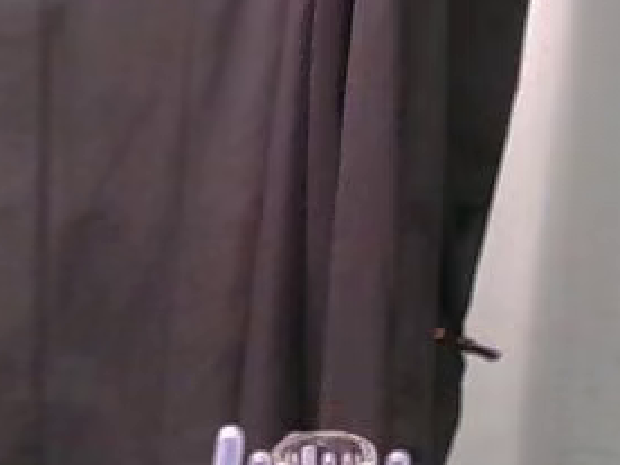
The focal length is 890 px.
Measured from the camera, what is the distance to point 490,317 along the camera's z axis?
1.423m

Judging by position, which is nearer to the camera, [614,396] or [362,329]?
[362,329]

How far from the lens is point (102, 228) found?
3.909 feet

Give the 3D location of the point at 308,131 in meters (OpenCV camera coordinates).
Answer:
(-0.002, -0.119, 1.032)

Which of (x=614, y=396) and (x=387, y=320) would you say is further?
(x=614, y=396)

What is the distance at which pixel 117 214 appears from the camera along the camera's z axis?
119.2cm

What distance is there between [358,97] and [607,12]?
1.389 ft

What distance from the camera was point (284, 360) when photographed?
107.2 cm

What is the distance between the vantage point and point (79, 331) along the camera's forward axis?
1.199 meters

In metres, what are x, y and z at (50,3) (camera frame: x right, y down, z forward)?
(-0.348, -0.308, 1.159)

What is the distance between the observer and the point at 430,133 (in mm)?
955

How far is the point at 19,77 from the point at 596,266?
31.33 inches

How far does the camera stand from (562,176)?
123.9cm

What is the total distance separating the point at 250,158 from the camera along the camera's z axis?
44.73 inches

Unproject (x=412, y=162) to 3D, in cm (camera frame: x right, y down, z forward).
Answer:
(10.7, -7.5, 94.3)

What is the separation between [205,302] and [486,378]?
504 mm

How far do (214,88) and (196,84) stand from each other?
2.8 centimetres

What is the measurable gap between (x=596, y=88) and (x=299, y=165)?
1.374 ft

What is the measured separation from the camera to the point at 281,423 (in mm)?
1073

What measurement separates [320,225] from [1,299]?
1.542ft
